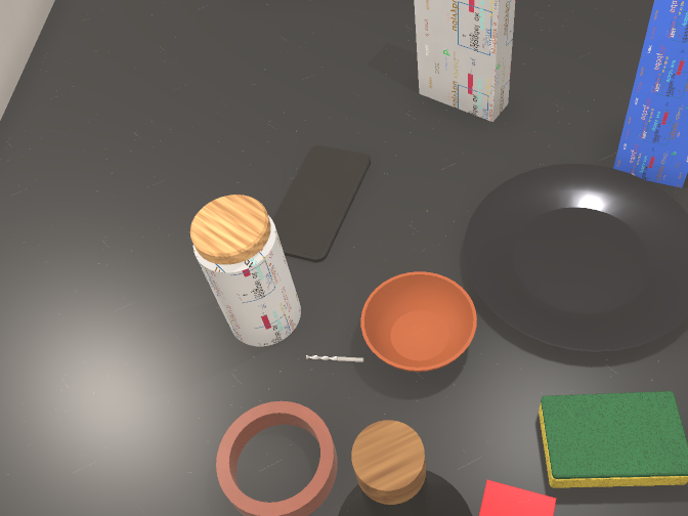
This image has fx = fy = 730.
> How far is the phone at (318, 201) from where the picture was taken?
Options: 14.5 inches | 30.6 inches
30.6 inches
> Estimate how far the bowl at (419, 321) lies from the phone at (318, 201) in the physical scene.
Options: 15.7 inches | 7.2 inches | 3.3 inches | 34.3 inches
7.2 inches
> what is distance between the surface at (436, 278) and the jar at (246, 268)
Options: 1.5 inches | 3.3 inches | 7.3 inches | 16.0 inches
7.3 inches
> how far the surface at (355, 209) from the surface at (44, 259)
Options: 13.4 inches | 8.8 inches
13.4 inches
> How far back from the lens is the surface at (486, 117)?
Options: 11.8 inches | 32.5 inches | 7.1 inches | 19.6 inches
32.5 inches
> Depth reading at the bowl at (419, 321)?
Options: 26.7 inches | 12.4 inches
26.7 inches
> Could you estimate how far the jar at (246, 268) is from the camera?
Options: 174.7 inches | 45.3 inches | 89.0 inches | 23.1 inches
23.1 inches
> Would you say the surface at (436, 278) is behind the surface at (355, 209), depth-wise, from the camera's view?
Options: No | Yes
No
